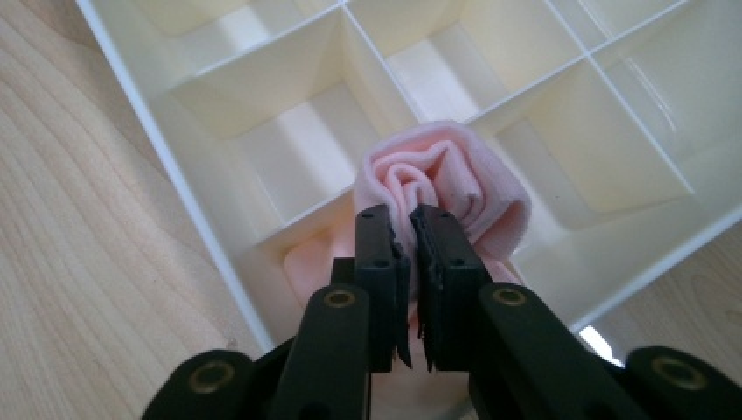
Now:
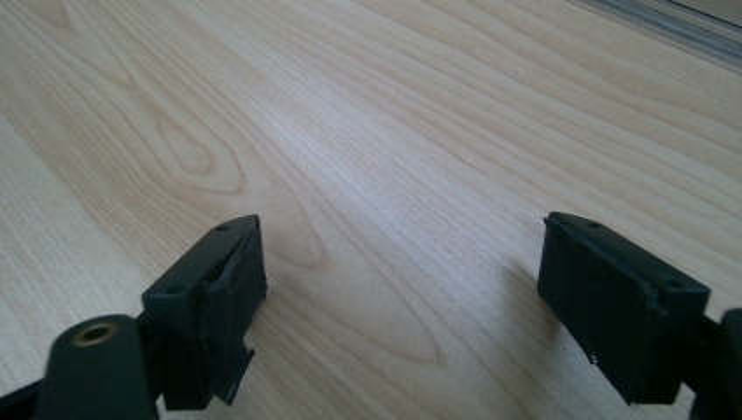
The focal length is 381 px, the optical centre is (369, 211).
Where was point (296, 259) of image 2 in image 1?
out of view
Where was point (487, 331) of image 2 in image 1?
out of view
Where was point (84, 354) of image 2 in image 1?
on the gripper
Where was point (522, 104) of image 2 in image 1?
out of view
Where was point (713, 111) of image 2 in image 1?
out of view
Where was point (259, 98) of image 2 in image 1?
out of view
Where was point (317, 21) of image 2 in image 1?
out of view
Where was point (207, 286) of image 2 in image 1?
on the gripper
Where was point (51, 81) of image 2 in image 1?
out of view
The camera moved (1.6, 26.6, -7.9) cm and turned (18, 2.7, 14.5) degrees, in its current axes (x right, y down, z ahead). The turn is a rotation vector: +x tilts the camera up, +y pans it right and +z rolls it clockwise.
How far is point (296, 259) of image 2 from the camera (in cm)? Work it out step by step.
Same point in image 1: out of view, so can't triangulate
Depth ≈ 10.7 cm
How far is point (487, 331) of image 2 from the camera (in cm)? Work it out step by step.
Same point in image 1: out of view, so can't triangulate
Depth ≈ 9.8 cm
